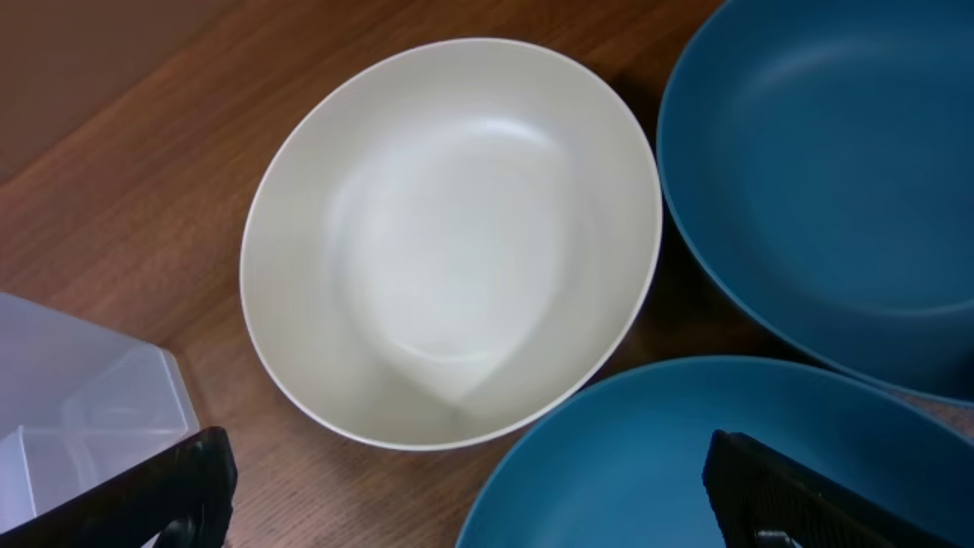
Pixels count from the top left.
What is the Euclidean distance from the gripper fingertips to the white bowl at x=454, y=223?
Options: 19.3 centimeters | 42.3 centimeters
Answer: 19.3 centimeters
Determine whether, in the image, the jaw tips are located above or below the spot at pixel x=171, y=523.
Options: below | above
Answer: above
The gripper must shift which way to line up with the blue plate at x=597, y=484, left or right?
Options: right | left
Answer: right
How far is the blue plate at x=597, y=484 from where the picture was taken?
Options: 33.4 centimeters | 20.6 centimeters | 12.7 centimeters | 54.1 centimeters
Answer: 20.6 centimeters
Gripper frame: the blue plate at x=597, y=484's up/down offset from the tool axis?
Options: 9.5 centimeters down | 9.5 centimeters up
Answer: 9.5 centimeters down
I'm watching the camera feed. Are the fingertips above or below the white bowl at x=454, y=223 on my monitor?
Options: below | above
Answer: below
